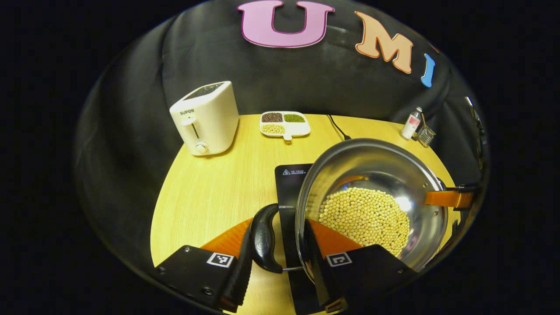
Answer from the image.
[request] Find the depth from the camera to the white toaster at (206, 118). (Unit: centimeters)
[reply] Roughly 24 cm from the viewpoint.
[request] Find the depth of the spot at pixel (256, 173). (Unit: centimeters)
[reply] Roughly 30 cm from the viewpoint.
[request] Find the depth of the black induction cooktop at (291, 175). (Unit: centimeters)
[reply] Roughly 24 cm from the viewpoint.
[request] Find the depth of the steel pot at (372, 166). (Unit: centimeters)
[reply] Roughly 18 cm from the viewpoint.
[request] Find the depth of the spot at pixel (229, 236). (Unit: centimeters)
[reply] Roughly 9 cm from the viewpoint.
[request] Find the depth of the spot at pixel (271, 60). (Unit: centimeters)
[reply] Roughly 33 cm from the viewpoint.
